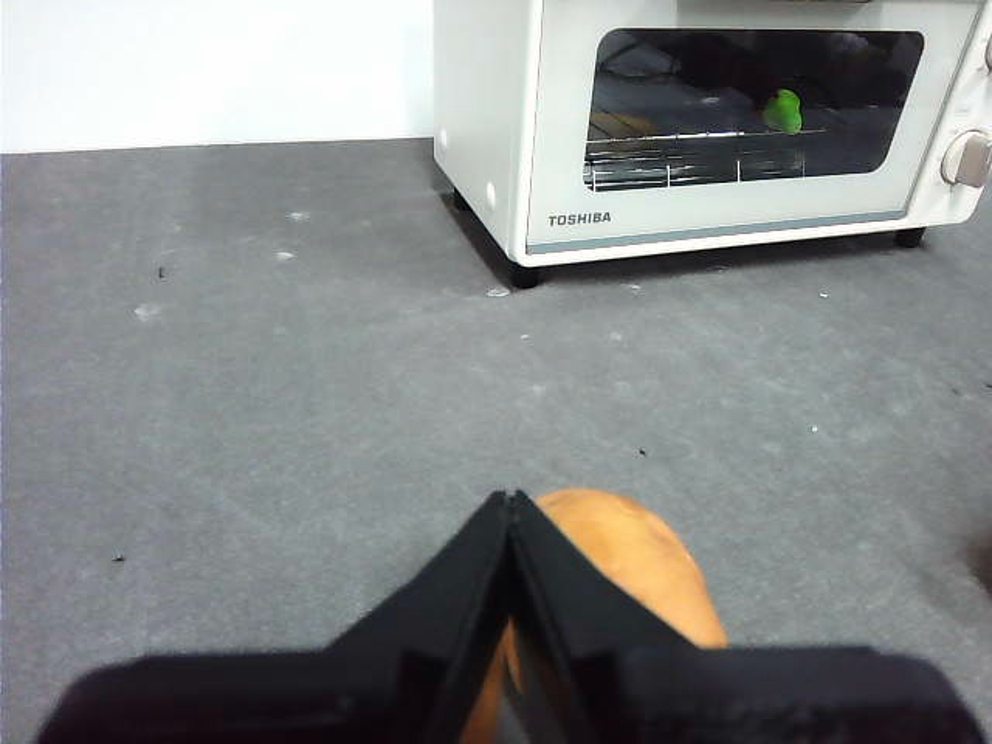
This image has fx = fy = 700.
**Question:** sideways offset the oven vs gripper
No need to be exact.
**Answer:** 0.06 meters right

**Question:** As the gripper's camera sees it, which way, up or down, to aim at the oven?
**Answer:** up

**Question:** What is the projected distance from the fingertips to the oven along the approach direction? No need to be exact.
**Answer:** approximately 0.32 meters

